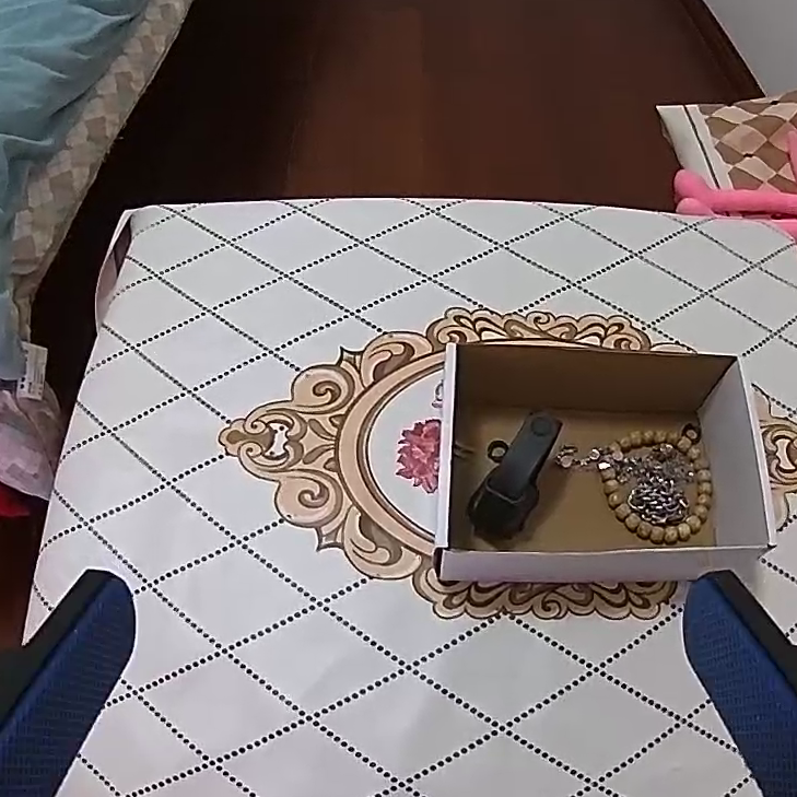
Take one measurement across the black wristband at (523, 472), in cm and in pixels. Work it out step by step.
Physical size ≈ 8.0 cm
Opposite edges: (482, 535), (559, 419)
Size in the image = √((559 − 482)² + (535 − 419)²) = 139 px
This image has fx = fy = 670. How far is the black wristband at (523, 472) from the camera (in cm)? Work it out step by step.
Distance from the camera = focal length × physical size ÷ size in the image = 670 × 8.0 ÷ 139 = 38.6 cm
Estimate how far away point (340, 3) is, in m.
1.551
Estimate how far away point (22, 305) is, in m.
0.558
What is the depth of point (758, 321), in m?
0.470
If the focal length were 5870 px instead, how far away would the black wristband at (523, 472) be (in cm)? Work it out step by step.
Distance from the camera = focal length × physical size ÷ size in the image = 5870 × 8.0 ÷ 139 = 337.8 cm
